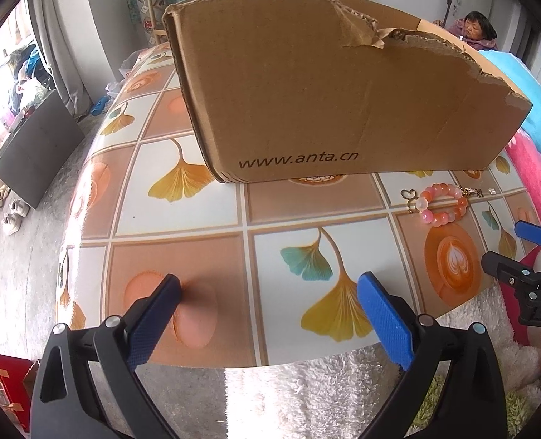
how much farther is the spot at (147, 139) compared to the spot at (315, 345)
Give it in centimetres.
Approximately 7.2 cm.

how much farther is the spot at (311, 135) compared to the spot at (231, 65)
Give it in centimetres.
Approximately 4.2 cm.

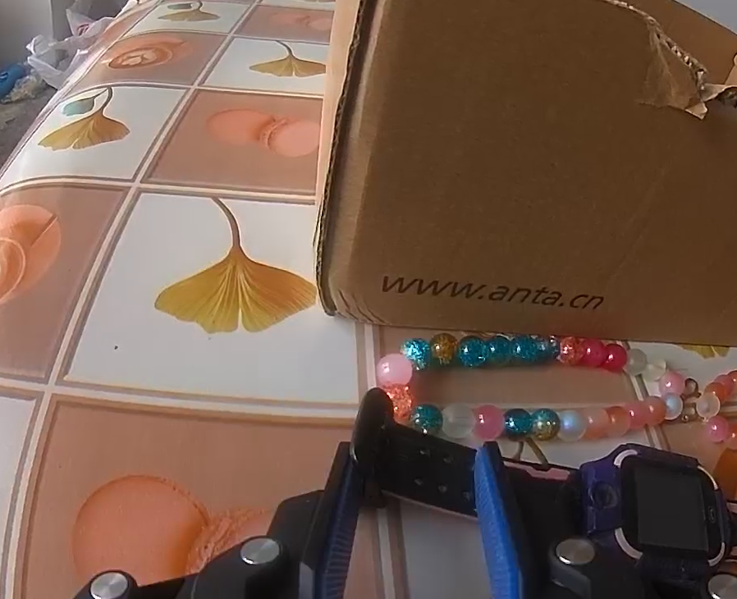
how much farther is the spot at (276, 181) compared to the spot at (173, 306)
Give it in centimetres.
Approximately 5.4 cm.

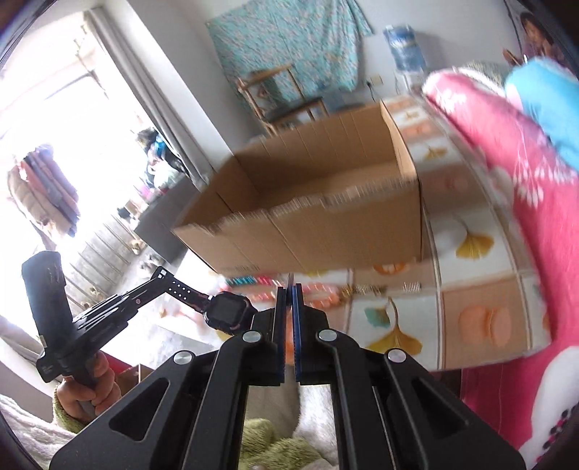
how much farther is the spot at (283, 390) compared to the spot at (144, 289)
Give it in centimetres.
Approximately 4.3 cm.

